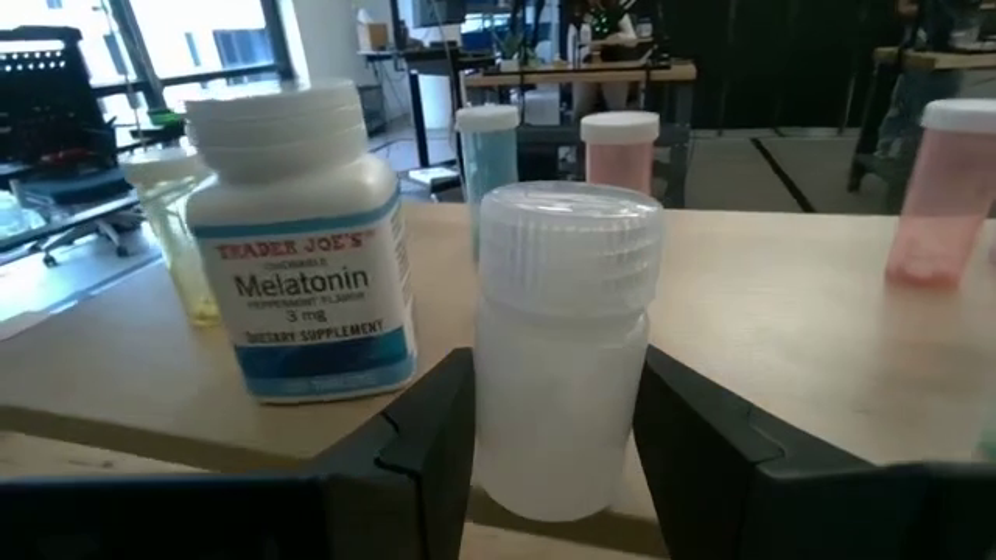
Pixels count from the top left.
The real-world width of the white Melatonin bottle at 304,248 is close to 5 cm.
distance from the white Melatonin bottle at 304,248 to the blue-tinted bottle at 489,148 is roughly 11 cm
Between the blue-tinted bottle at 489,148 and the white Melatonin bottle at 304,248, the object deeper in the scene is the blue-tinted bottle.
